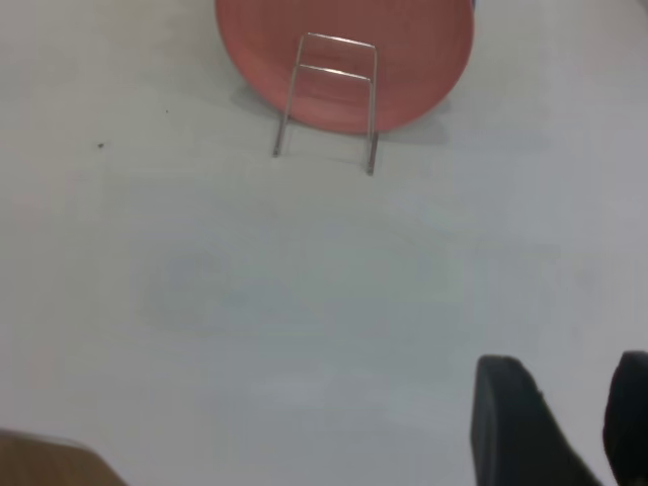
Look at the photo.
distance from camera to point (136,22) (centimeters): 62.3
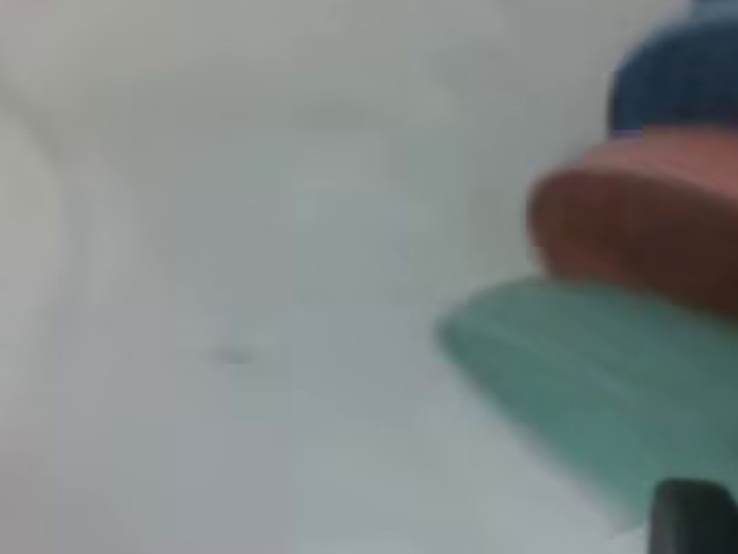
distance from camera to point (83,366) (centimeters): 41.4
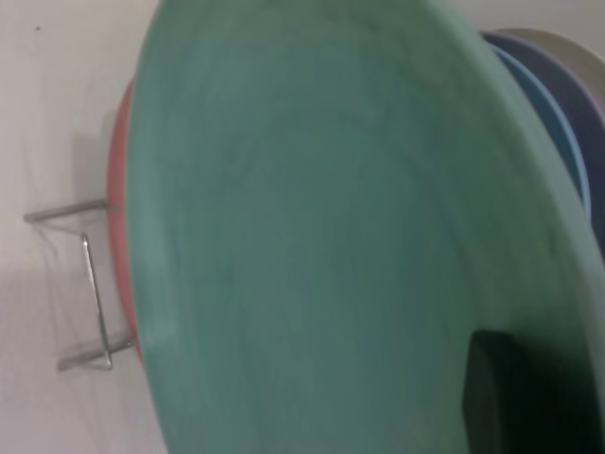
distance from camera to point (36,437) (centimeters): 33.1
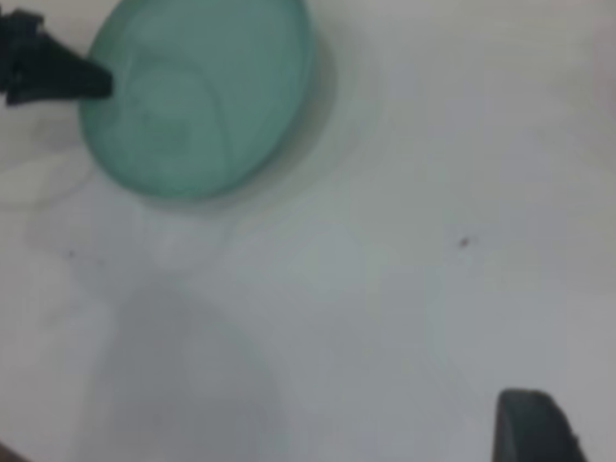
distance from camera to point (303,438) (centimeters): 46.4
